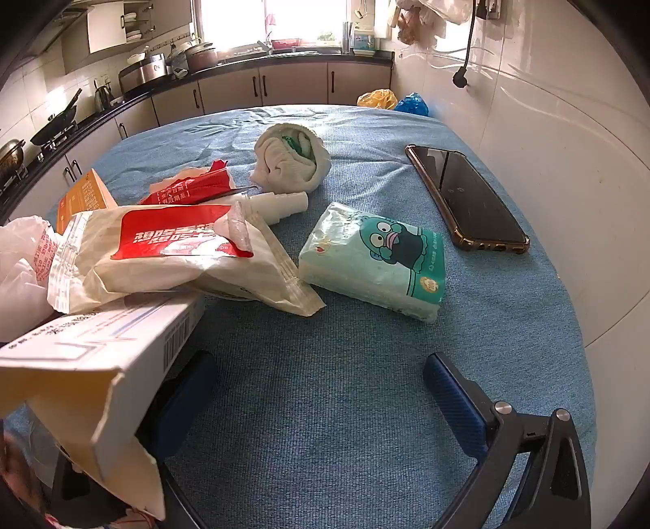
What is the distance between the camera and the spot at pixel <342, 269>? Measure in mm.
about 122 mm
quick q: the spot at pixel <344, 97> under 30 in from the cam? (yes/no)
no
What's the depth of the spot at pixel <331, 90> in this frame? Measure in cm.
about 105.5 cm
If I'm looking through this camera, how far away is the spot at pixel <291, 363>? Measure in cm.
about 11.2 cm
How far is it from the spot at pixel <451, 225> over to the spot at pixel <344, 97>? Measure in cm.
about 132.9 cm
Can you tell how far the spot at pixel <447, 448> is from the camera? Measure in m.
about 0.084 m
